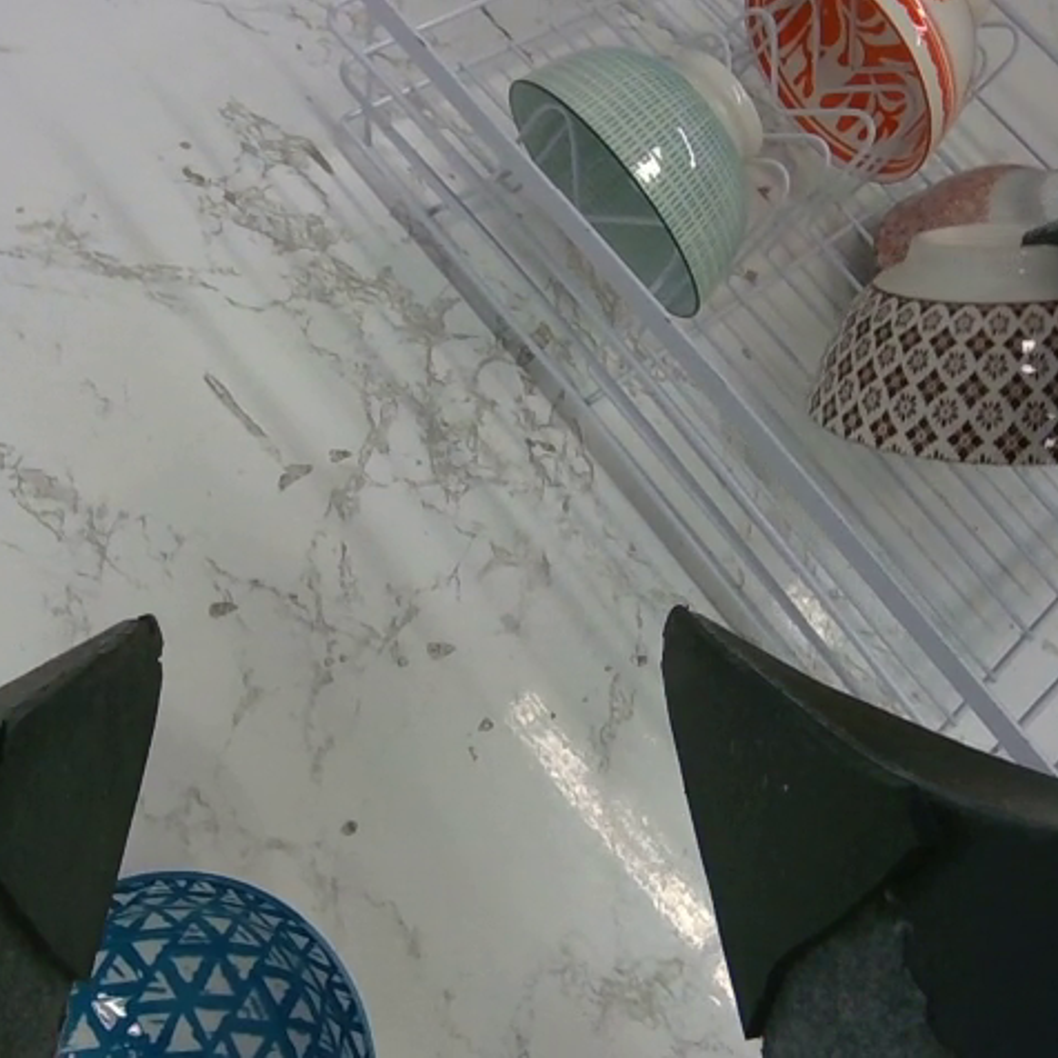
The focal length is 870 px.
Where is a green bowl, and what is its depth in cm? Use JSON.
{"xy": [645, 136], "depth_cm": 28.5}
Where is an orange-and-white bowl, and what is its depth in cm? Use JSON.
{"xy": [874, 67], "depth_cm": 39.9}
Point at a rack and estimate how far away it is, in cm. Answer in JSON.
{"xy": [943, 590], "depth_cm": 39.0}
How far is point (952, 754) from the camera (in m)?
0.087
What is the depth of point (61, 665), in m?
0.117
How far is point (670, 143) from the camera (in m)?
0.286
